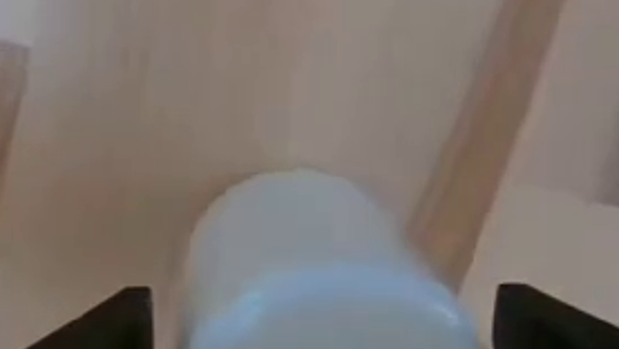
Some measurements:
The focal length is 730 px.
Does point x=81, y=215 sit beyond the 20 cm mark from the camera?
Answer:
no
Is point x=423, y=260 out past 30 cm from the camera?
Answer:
no
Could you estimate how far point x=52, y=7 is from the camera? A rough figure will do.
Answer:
I'd say 12 cm.
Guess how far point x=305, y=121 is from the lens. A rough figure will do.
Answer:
I'd say 13 cm.
